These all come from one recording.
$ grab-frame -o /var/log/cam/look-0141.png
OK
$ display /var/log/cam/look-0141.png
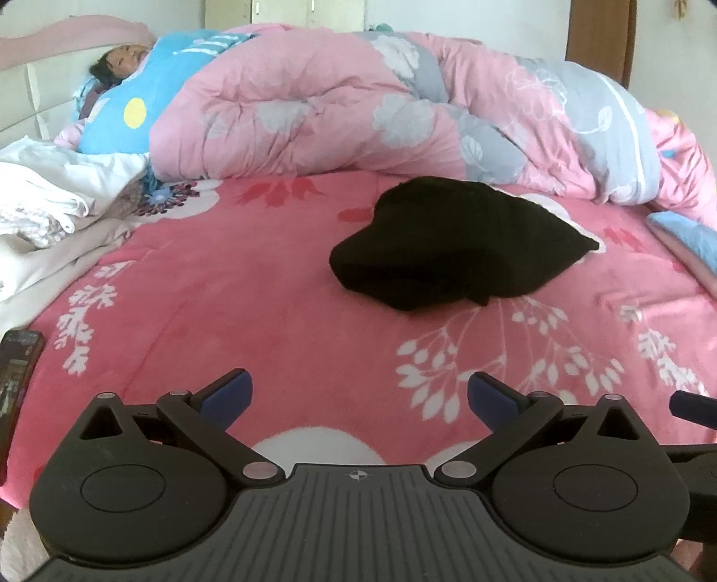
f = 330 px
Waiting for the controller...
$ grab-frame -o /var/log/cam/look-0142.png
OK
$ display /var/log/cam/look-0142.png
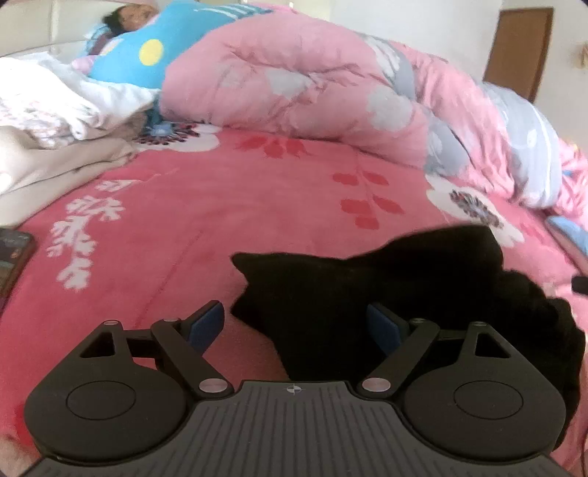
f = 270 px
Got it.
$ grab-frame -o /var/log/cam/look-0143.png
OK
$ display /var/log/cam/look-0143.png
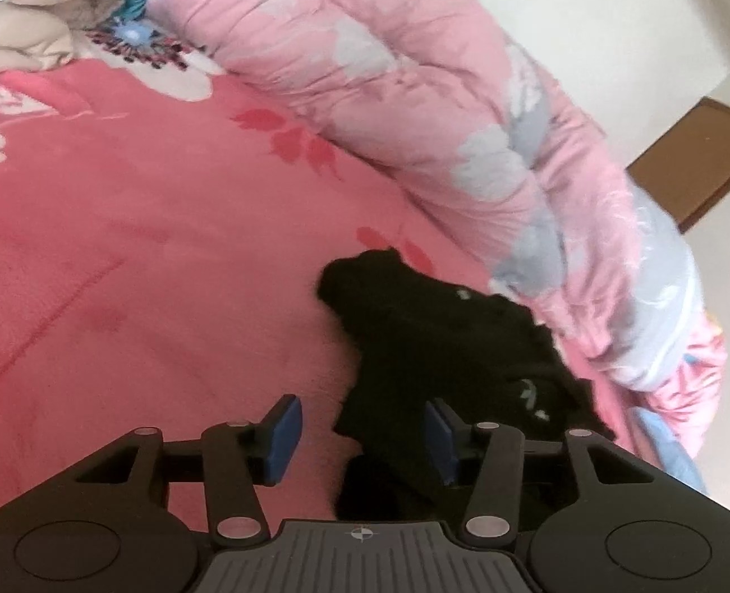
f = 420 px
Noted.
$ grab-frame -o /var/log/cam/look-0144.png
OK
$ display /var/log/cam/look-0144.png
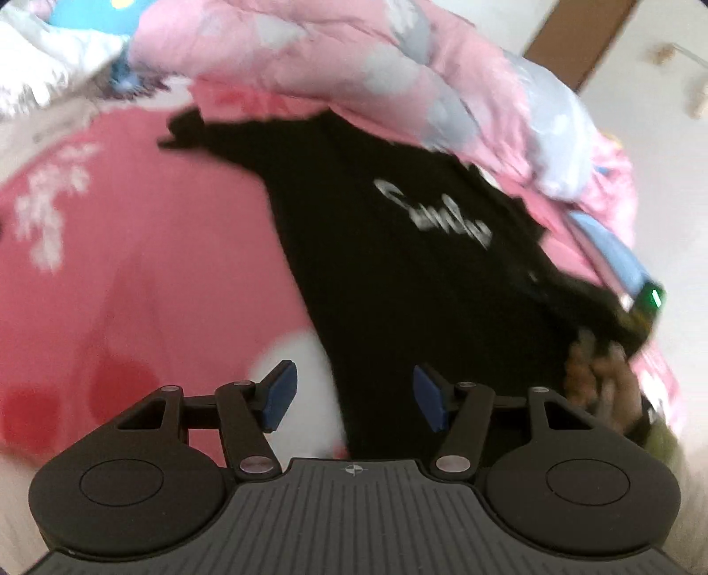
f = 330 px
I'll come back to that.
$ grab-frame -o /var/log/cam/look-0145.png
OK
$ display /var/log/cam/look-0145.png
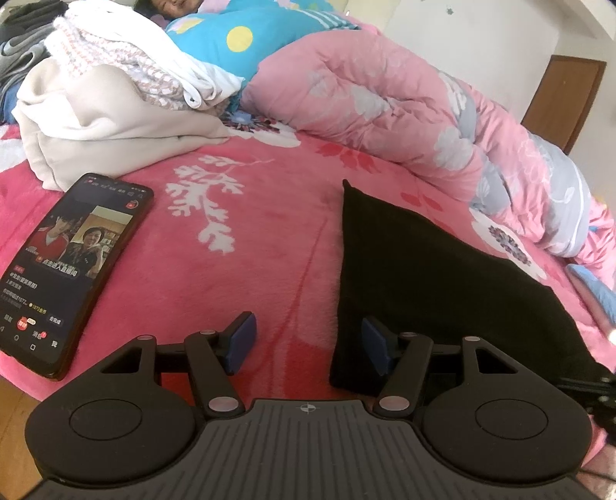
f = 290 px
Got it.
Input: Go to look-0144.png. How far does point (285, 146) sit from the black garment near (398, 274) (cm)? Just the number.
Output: 18.7
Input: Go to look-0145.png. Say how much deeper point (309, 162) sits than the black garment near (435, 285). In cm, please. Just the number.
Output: 14.7
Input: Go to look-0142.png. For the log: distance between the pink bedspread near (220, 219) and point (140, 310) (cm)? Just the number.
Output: 11.5
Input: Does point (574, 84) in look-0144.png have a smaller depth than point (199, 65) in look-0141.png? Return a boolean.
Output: False
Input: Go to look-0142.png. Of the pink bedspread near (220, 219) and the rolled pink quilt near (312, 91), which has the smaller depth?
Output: pink bedspread
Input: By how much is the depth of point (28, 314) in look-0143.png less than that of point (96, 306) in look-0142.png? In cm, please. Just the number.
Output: 2.2
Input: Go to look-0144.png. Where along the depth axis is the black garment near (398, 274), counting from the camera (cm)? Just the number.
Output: 28.7
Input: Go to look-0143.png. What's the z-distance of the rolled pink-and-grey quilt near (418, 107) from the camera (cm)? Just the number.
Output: 39.8
